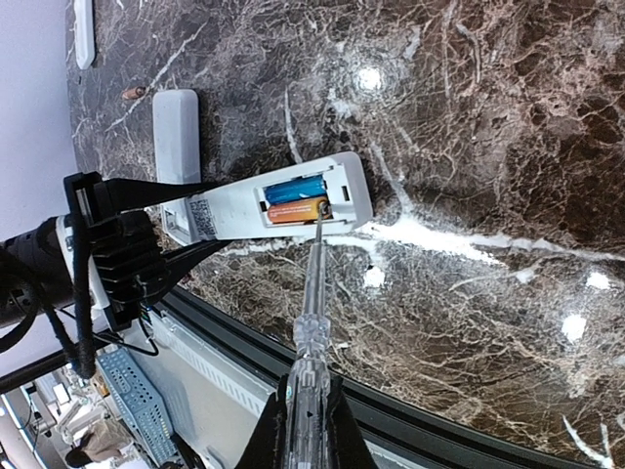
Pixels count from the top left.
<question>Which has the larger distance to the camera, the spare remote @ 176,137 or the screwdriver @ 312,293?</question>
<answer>the spare remote</answer>
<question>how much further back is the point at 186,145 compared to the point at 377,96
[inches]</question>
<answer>3.5 in</answer>
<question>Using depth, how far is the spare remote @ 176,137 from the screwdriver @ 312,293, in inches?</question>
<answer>7.1 in</answer>
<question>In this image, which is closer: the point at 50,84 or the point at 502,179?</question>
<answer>the point at 502,179</answer>
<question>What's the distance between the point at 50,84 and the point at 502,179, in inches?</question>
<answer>30.3 in</answer>
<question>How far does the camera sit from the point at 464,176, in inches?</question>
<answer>5.0 in</answer>
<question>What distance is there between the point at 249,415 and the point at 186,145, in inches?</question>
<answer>11.3 in</answer>
